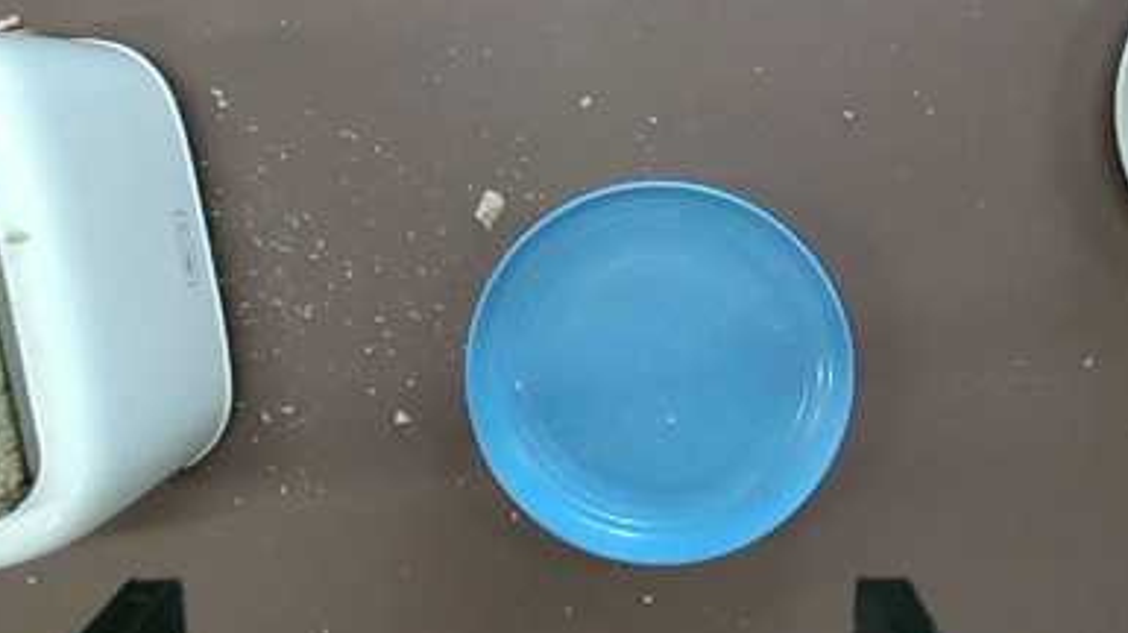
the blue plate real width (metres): 0.196
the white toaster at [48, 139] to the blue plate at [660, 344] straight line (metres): 0.307
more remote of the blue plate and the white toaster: blue plate
